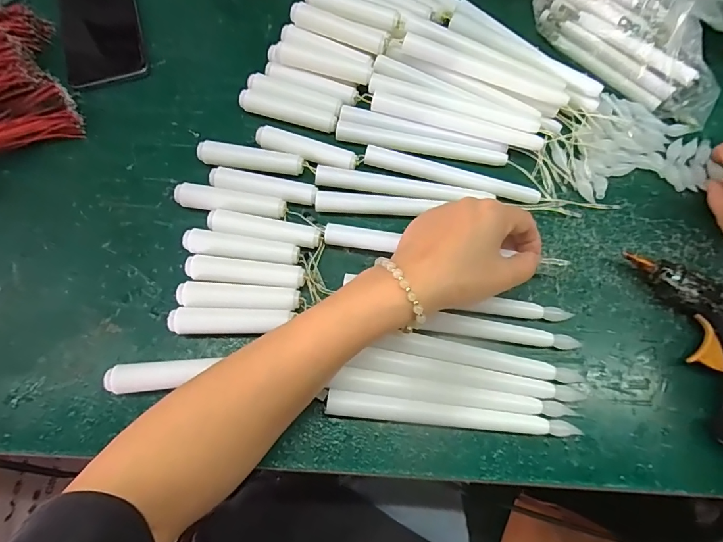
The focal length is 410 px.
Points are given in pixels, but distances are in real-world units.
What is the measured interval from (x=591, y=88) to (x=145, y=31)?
0.418 metres

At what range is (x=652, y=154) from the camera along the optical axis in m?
0.360

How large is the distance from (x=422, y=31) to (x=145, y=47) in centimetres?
26.5

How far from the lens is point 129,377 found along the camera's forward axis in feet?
0.940

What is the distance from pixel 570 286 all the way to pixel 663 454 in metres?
0.130

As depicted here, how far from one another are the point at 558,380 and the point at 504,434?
2.23 inches

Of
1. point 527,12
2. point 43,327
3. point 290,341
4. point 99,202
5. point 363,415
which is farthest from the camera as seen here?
point 527,12

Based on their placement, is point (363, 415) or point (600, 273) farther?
point (600, 273)

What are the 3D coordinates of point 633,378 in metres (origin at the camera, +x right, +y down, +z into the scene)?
(0.198, 0.078, 0.299)

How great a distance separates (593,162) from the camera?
35.1cm

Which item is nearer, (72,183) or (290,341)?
(290,341)

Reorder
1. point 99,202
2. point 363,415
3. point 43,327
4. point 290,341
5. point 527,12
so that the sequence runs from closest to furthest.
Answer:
point 290,341, point 363,415, point 43,327, point 99,202, point 527,12

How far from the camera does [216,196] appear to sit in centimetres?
33.3

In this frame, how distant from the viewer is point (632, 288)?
0.323 m

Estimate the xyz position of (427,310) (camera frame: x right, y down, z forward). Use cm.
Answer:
(3.9, 2.3, 24.5)

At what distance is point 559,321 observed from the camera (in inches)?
12.17

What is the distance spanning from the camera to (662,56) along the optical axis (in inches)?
13.91

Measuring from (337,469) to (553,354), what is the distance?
0.175 metres

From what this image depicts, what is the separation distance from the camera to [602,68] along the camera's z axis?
385 millimetres

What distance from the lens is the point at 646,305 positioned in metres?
0.319

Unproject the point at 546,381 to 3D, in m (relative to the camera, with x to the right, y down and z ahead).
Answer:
(0.132, 0.078, 0.293)

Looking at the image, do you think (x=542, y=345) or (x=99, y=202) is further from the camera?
(x=99, y=202)

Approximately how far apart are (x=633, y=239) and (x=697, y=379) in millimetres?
114
